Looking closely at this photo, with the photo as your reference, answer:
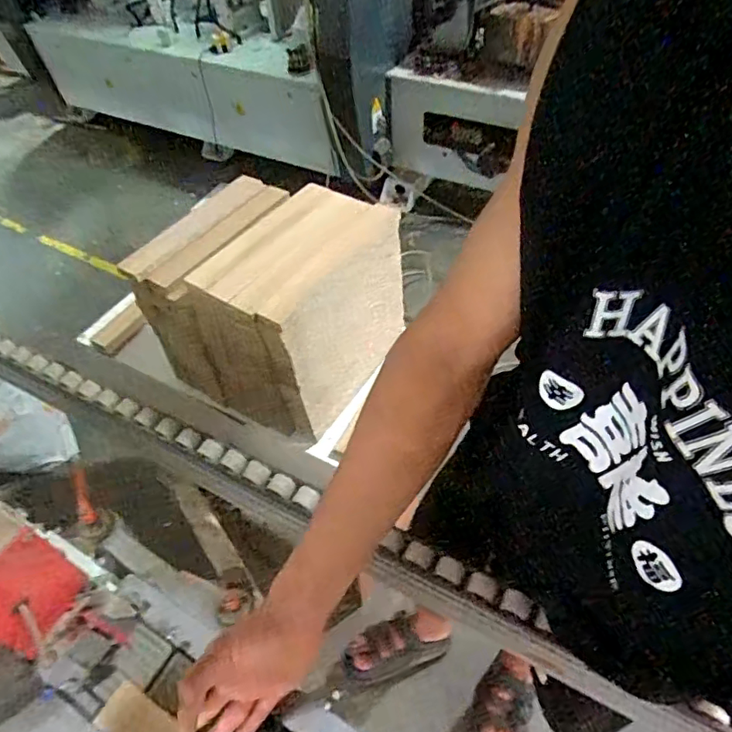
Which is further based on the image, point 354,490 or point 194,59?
point 194,59

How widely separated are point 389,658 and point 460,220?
1850mm

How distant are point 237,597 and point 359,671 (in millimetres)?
666

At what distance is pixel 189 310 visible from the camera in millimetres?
863

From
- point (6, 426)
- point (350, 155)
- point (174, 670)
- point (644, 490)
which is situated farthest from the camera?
point (350, 155)

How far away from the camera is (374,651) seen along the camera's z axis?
53.56 inches

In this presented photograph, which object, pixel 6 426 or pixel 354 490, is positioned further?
pixel 6 426

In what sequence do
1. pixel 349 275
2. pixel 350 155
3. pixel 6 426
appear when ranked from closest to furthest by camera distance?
pixel 349 275 < pixel 6 426 < pixel 350 155

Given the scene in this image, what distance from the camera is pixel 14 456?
1.77 m

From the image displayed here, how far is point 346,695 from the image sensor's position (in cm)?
137.1

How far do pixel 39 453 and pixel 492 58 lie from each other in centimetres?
216.2

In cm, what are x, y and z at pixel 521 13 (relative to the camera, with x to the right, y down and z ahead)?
(55.6, -125.8, 197.5)

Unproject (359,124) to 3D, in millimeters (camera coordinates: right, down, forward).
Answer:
(-28, -1016, 2333)

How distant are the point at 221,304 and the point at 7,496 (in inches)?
57.53

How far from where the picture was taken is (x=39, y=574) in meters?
0.49

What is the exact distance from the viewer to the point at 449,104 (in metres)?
2.24

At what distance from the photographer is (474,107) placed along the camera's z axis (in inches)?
86.64

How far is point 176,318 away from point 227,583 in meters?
0.42

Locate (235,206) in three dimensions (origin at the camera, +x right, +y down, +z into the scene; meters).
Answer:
(-0.228, -0.278, 0.969)

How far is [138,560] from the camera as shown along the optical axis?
2.895 feet

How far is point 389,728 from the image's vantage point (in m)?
1.35

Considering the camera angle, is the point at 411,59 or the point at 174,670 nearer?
the point at 174,670

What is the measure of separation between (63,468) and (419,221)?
1759 millimetres
